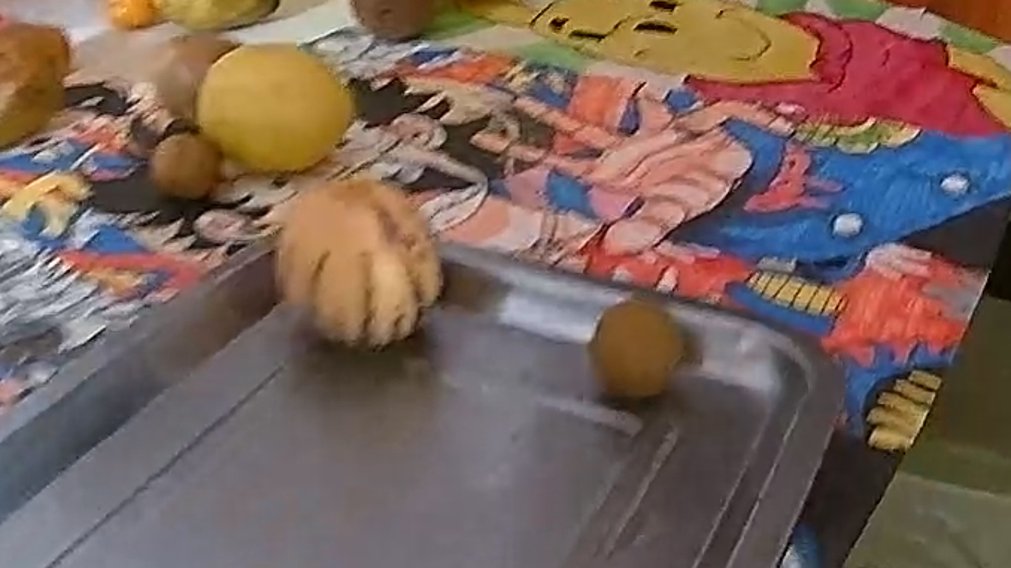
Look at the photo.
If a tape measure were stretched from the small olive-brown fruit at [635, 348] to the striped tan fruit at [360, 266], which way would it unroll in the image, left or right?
left
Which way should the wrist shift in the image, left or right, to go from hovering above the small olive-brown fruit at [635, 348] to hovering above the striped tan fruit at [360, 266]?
left
